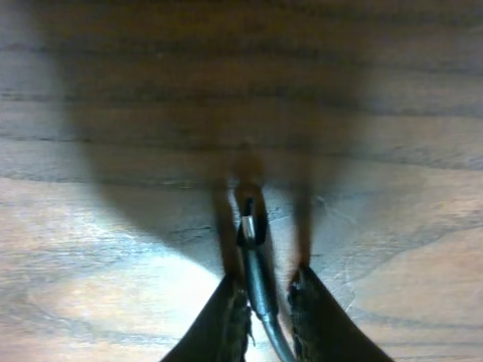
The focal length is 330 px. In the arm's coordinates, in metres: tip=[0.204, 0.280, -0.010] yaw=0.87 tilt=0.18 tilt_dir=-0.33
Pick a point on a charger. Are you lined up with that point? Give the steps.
Charger: at (255, 263)
Where the gripper would land: (256, 295)
Gap right in the picture: about 0.000 m
Gap up in the picture: about 0.013 m
Picture right, in the arm's axes = (cos(yaw), sin(yaw)) = (cos(0.87), sin(0.87)) = (0.645, 0.764)
Picture up, in the arm's axes = (-sin(yaw), cos(yaw)) = (-0.764, 0.645)
Move = gap right * picture right + gap up * picture up = 0.000 * (0.645, 0.764) + 0.013 * (-0.764, 0.645) = (-0.010, 0.008) m
Target = tip + move = (0.204, 0.280) + (-0.010, 0.008) = (0.194, 0.288) m
Length of the move = sqrt((-0.010)^2 + 0.008^2) = 0.013 m
Lined up (within 0.02 m)? 0.013 < 0.02, so yes
